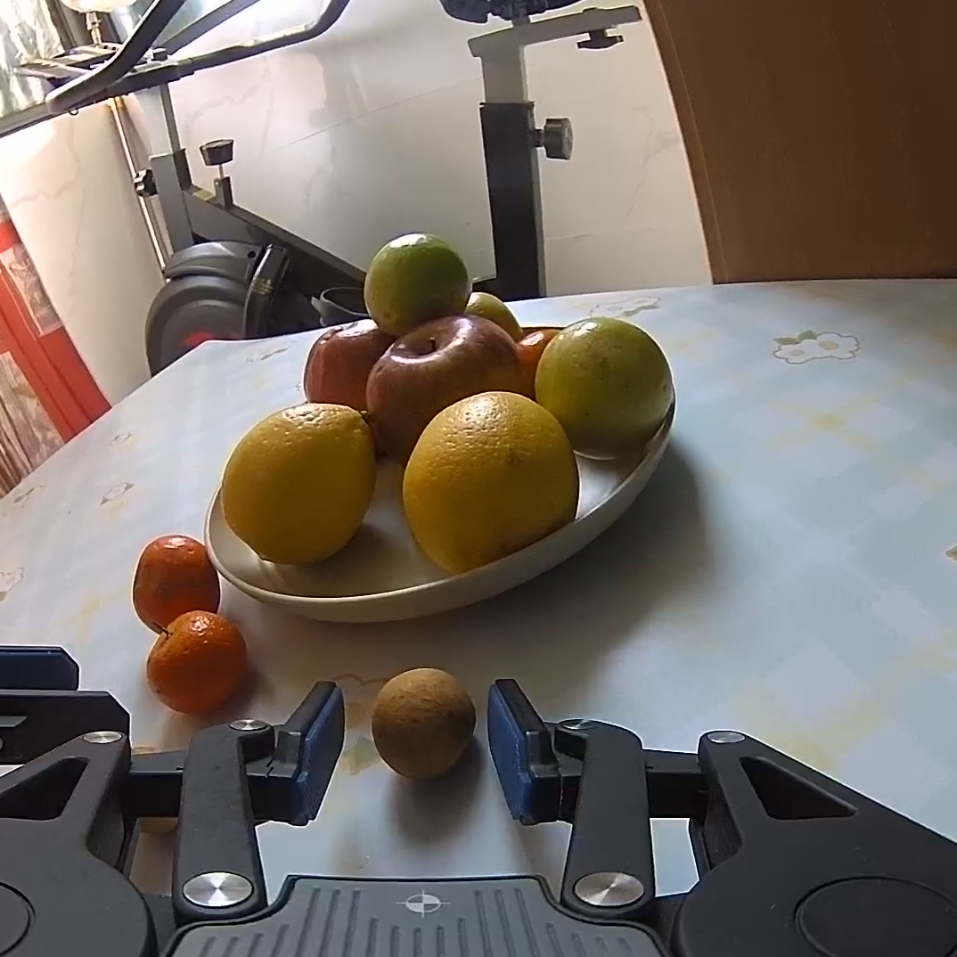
If the photo were rotated 90 degrees clockwise, which would be further left: the yellow-green fruit at 299,481 or the green fruit at 418,280? Answer: the yellow-green fruit
When the yellow-green fruit at 299,481 is dragged toward the photo's centre, which side of it trails, right or left? Answer: left
If the hand sits mid-frame, which side of it, left or right, has more room to spare because of the yellow-green fruit at 299,481? Answer: right
